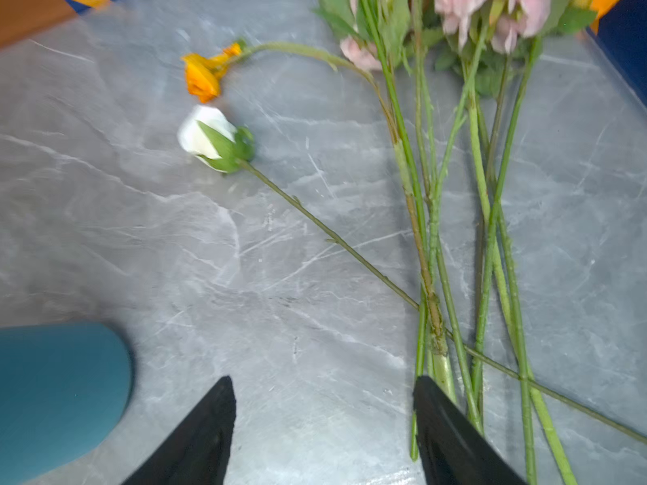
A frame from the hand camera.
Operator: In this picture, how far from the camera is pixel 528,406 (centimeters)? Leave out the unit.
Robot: 19.6
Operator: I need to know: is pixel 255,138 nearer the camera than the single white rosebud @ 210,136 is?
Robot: No.
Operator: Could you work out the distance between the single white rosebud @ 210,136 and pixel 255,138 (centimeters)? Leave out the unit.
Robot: 5.2
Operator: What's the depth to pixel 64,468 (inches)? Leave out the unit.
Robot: 9.3
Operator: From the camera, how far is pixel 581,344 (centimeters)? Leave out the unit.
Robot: 20.3
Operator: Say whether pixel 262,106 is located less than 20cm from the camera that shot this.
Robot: No.
